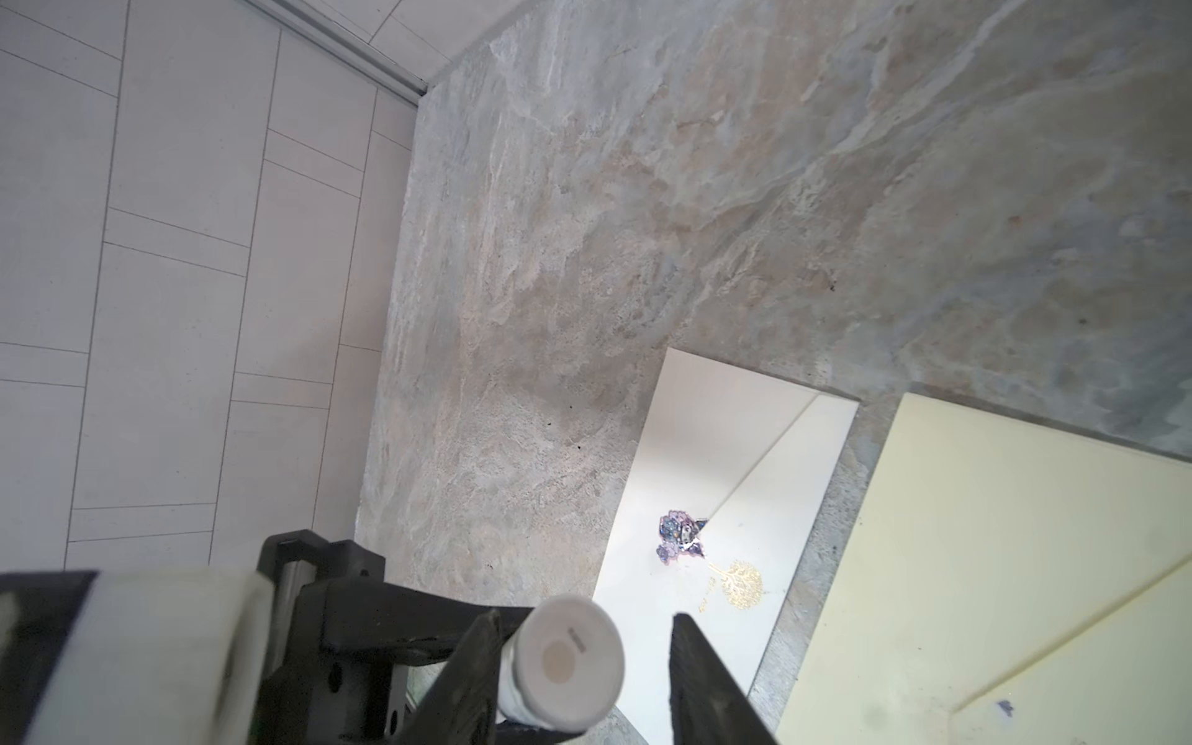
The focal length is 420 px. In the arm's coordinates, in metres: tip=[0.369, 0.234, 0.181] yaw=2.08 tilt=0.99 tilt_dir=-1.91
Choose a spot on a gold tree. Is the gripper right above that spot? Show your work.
Gold tree: pixel (742, 581)
Where the gripper would land: (582, 636)
Error right in the picture ≈ -0.033 m, ignoring height (the point only appears right of the landing spot because of the viewpoint)
Error up in the picture ≈ -0.012 m, ignoring height (the point only appears above the landing spot because of the viewpoint)
Picture right, in the arm's axes = (cos(yaw), sin(yaw)) = (cos(2.08), sin(2.08)) = (-0.487, 0.873)
Picture up, in the arm's axes = (-sin(yaw), cos(yaw)) = (-0.873, -0.487)
Move = error right * picture right + error up * picture up = -0.033 * (-0.487, 0.873) + (-0.012) * (-0.873, -0.487) = (0.027, -0.023) m
Goal = tip + move = (0.369, 0.234) + (0.027, -0.023) = (0.396, 0.211) m
Length of the move = sqrt(0.027^2 + (-0.023)^2) = 0.035 m
Lined up (within 0.02 m)? 0.035 >= 0.02, so no
